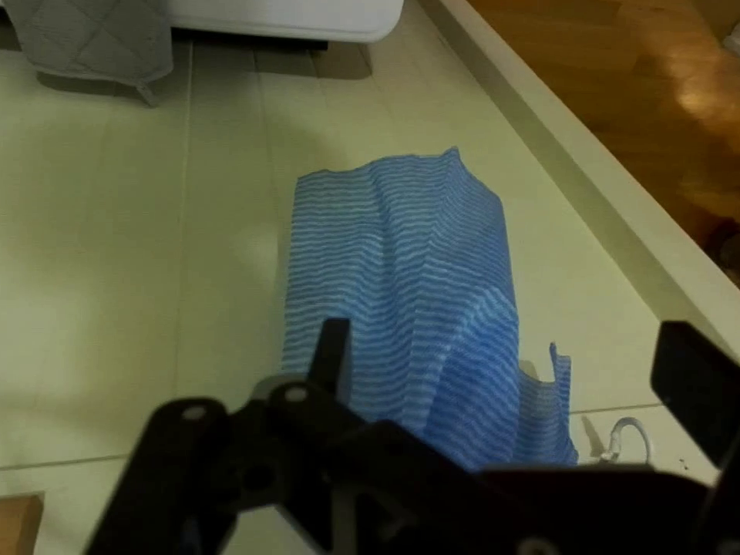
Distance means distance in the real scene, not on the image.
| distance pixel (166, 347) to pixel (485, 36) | 83 cm. |
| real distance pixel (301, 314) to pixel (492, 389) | 13 cm. |
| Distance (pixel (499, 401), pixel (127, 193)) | 41 cm. |
